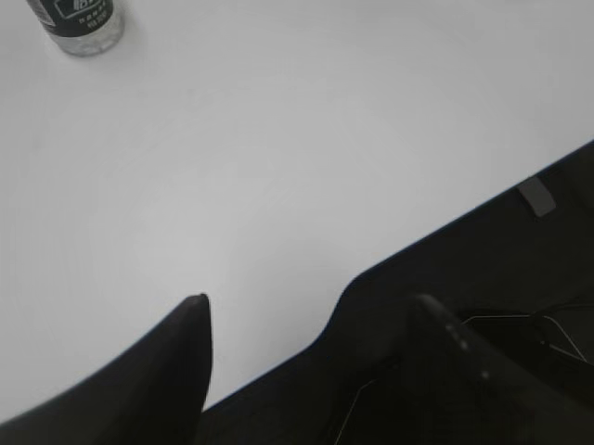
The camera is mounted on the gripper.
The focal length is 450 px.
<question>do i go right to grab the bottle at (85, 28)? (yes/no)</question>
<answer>no</answer>
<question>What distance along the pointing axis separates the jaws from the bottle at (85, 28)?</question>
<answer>approximately 282 mm</answer>
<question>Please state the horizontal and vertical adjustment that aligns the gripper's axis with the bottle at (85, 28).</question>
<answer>left by 168 mm, up by 77 mm</answer>
